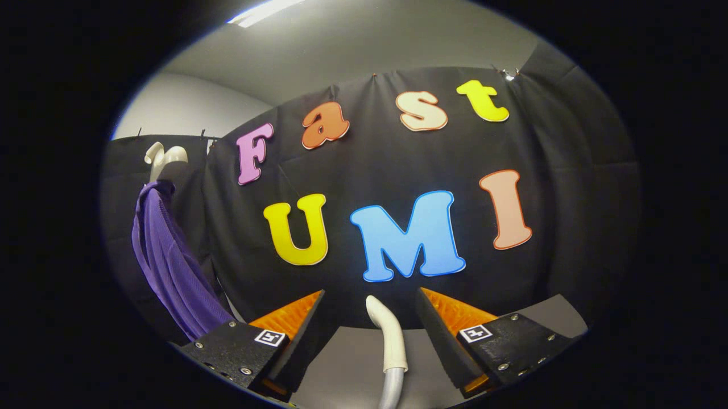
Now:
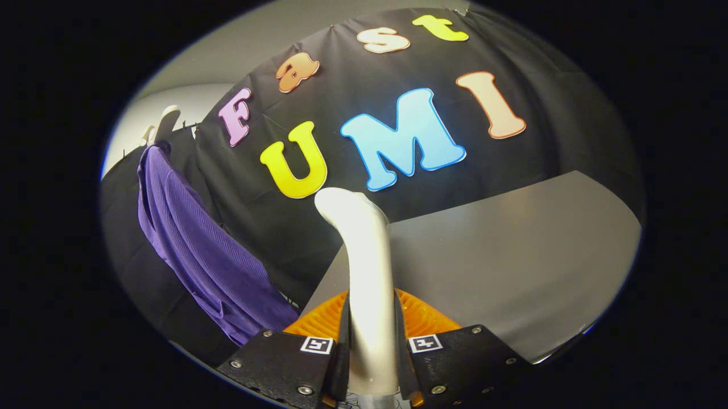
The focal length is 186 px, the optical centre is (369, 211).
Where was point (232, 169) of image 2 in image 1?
[233, 208]
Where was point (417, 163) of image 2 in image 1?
[416, 268]
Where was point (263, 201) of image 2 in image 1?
[256, 251]
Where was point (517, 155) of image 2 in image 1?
[515, 264]
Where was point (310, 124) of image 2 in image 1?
[322, 198]
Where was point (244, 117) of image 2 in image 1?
[260, 158]
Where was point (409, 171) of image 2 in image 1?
[407, 273]
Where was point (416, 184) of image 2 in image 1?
[410, 284]
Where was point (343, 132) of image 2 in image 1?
[353, 219]
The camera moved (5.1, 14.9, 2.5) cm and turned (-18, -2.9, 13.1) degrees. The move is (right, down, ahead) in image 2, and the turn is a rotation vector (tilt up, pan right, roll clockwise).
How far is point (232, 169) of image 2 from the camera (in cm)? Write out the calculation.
In image 1: (233, 208)
Lens distortion: too large to triangulate
Depth: about 76.5 cm
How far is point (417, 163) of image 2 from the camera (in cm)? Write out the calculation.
In image 1: (416, 268)
Lens distortion: too large to triangulate
Depth: about 56.6 cm
